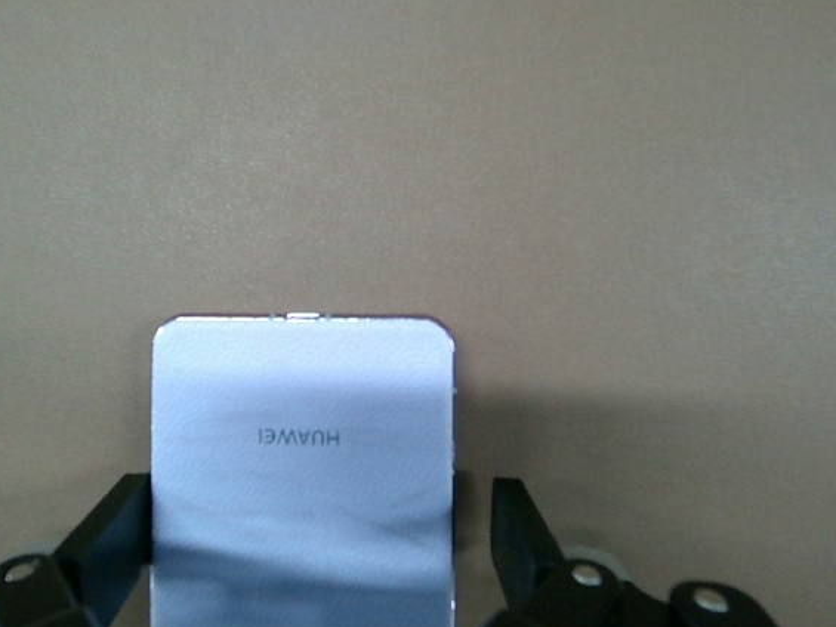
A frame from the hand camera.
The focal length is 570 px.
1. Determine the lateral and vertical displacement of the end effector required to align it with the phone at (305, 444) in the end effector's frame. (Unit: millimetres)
left 4, then up 23
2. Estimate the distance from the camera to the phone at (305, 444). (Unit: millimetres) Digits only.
140
